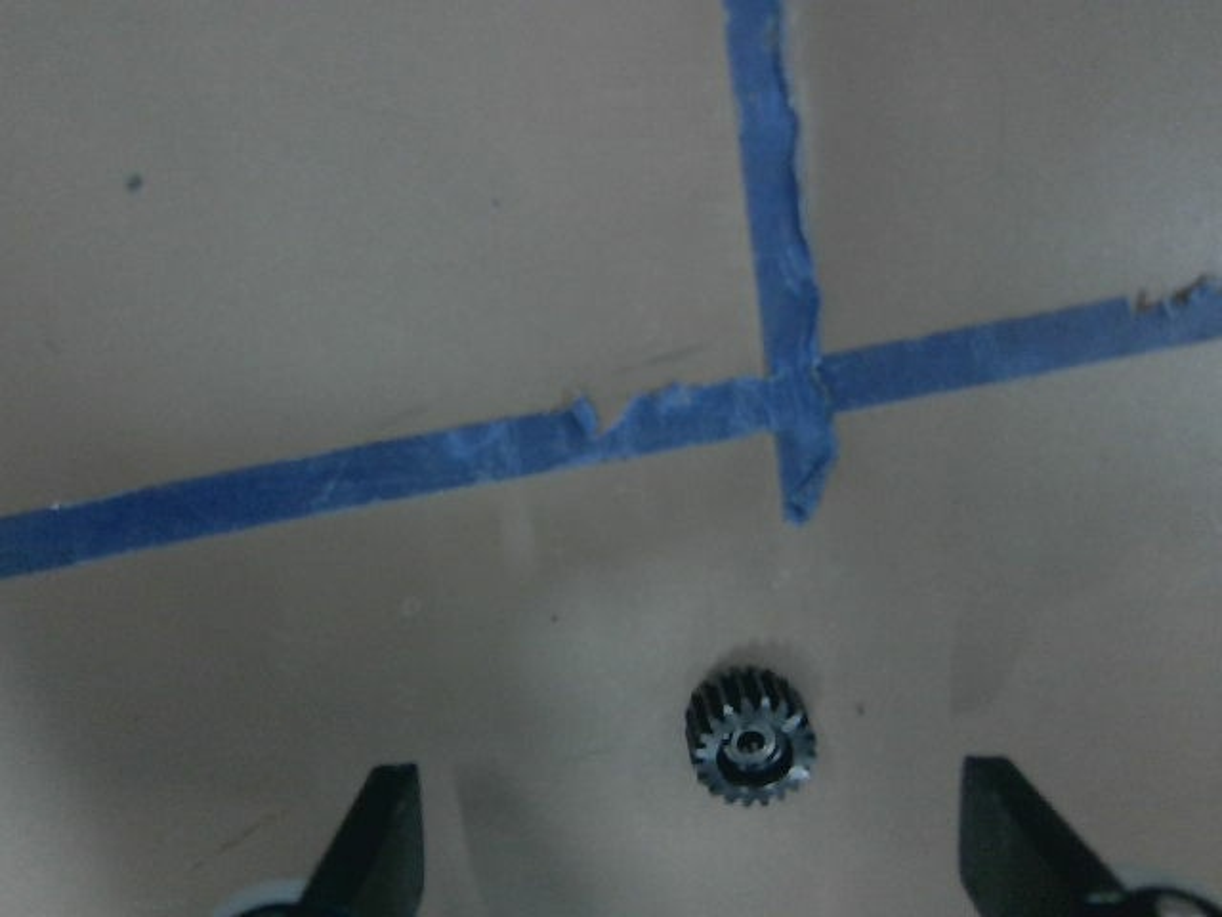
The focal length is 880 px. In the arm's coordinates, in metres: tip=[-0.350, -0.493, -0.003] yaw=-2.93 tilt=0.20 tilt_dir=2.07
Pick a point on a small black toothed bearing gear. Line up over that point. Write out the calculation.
Small black toothed bearing gear: pixel (749, 726)
Spot straight below the gripper: (681, 765)
Error right in the image: about 0.011 m
Error up in the image: about 0.012 m
Image right, in the arm's axes = (cos(yaw), sin(yaw)) = (cos(-2.93), sin(-2.93)) = (-0.978, -0.210)
Image up, in the arm's axes = (-sin(yaw), cos(yaw)) = (0.210, -0.978)
Move = error right * image right + error up * image up = 0.011 * (-0.978, -0.210) + 0.012 * (0.210, -0.978) = (-0.008, -0.014) m
Target = tip + move = (-0.350, -0.493) + (-0.008, -0.014) = (-0.358, -0.507) m
Distance to move = sqrt((-0.008)^2 + (-0.014)^2) = 0.016 m
Lined up before moving (within 0.02 m)? 0.016 < 0.02, so yes
